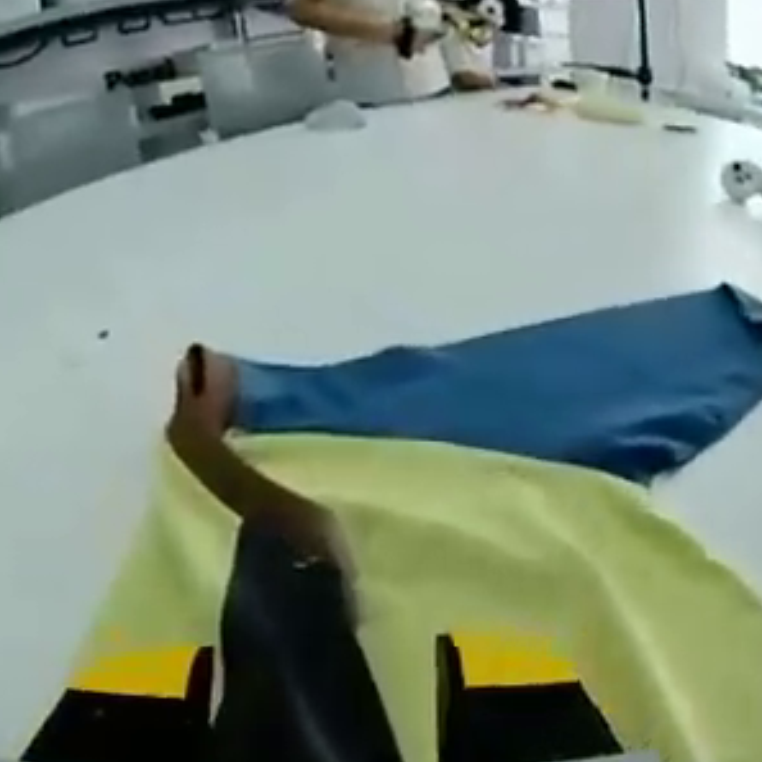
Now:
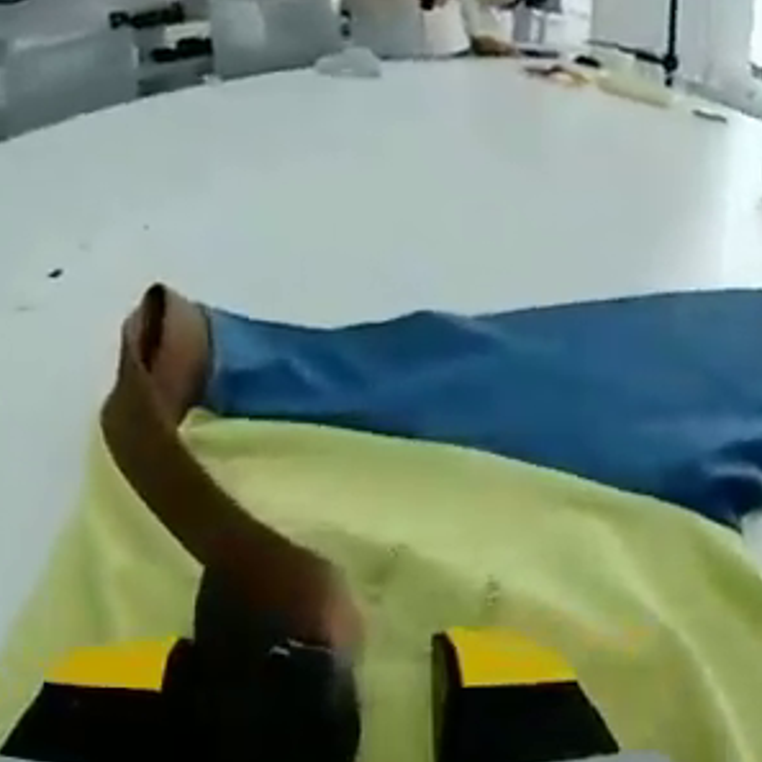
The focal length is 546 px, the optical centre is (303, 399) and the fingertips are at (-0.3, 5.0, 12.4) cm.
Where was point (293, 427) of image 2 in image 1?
[302, 437]
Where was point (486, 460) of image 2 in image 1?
[444, 449]
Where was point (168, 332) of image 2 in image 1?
[207, 379]
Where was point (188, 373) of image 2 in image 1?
[223, 404]
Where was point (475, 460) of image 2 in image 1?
[436, 450]
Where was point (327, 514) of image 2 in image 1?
[328, 493]
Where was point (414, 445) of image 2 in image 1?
[391, 443]
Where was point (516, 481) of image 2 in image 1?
[465, 462]
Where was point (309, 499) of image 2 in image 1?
[315, 484]
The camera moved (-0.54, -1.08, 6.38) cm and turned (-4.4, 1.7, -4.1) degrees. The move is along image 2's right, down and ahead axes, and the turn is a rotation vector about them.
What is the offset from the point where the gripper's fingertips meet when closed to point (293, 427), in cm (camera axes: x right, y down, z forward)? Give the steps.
Same point in image 1: (302, 437)
Lens distortion: small
Corrected for the turn = (302, 437) rotated by (4.4, -1.7, 4.1) degrees = (285, 394)
Parallax in y = 394 - 427 = -33 px
Pixels from centre = 394 - 399 = -5 px
Depth = (focal length · move down - pixels from centre · move ahead) / parallax = (546 · (-1.08) - (-5) · 6.38) / (-33) = (-589.68 - (-31.9)) / (-33) = -557.78 / (-33) = 16.9 cm
Right of the camera = (x - centre x) · depth / focal length = (293 - 303) · 16.9 / 546 = -0.3 cm
Down from the camera = (y - centre y) · depth / focal length = (427 - 399) · 16.9 / 546 = 0.9 cm
From the fingertips = (right, down, depth) - fingertips = (-0.3, 0.9, 16.9) - (-0.3, 5.0, 12.4) = (0.0, -4.1, 4.5) cm
Would closing now pinch that exact spot? no
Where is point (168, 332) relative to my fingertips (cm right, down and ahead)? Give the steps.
Same point in image 1: (207, 379)
Lens distortion: too large to triangulate
Depth by eye ≈ 17.4 cm
Right of the camera = (x - centre x) · depth / focal length = (168 - 303) · 17.4 / 546 = -4.3 cm
Down from the camera = (y - centre y) · depth / focal length = (332 - 399) · 17.4 / 546 = -2.1 cm
From the fingertips = (right, down, depth) - fingertips = (-4.3, -2.1, 17.4) - (-0.3, 5.0, 12.4) = (-4.0, -7.1, 5.0) cm
Would closing now pinch that exact spot? no
